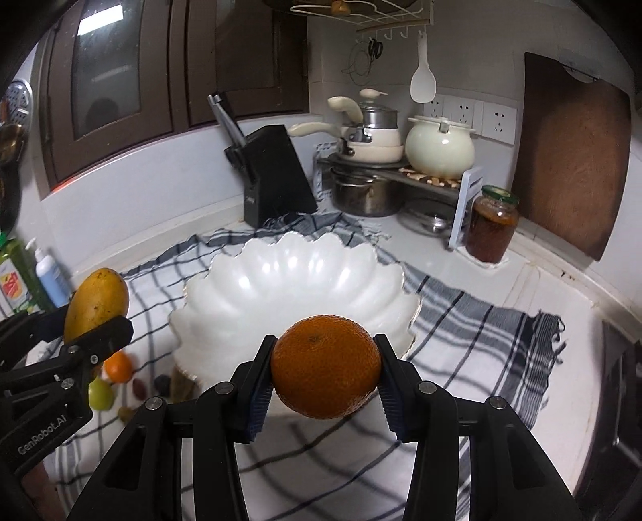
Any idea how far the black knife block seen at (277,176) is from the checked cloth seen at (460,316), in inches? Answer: That's roughly 17.5 in.
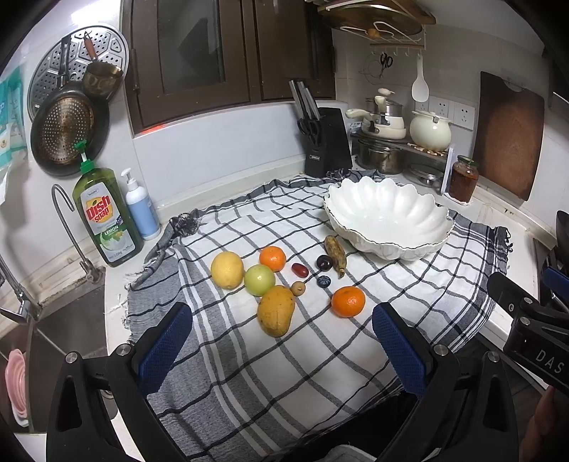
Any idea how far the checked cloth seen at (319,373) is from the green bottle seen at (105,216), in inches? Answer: That's roughly 19.0 in.
